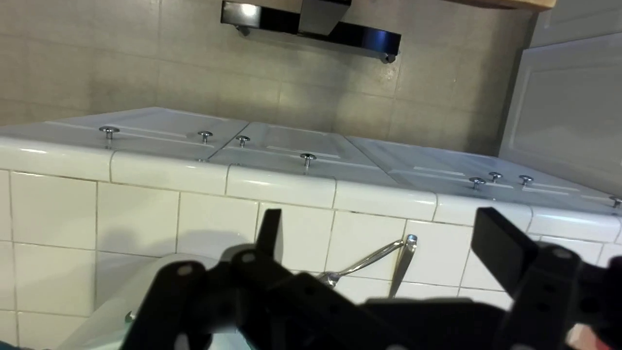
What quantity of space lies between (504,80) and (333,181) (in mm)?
1266

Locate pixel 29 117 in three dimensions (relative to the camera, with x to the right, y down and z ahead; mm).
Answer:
(-1118, -237, 1406)

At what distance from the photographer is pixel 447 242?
0.551 metres

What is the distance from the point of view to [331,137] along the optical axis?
118.2 centimetres

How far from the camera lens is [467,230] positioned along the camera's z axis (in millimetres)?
547

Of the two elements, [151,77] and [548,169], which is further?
[151,77]

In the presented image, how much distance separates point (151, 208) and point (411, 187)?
390 mm

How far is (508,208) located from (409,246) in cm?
16.3

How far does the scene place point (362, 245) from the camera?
543 millimetres

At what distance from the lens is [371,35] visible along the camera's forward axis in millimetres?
1231

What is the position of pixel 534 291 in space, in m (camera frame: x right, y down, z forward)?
(0.056, 0.029, 0.090)

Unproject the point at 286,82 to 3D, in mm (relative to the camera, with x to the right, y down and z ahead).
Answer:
(-106, -381, 1427)

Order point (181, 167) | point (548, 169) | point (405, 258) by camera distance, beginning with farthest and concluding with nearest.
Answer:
point (548, 169)
point (405, 258)
point (181, 167)

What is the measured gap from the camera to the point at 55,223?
0.507 meters

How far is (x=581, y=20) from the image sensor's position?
105.9 centimetres

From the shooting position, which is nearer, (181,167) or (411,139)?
(181,167)

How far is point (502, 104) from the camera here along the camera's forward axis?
4.866 ft

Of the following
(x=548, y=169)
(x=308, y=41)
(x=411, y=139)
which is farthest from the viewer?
(x=411, y=139)

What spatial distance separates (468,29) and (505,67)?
219 millimetres

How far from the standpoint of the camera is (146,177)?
1.634 ft

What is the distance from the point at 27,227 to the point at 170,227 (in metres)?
0.198

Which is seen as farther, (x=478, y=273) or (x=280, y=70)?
(x=280, y=70)

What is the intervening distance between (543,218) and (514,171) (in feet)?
1.654
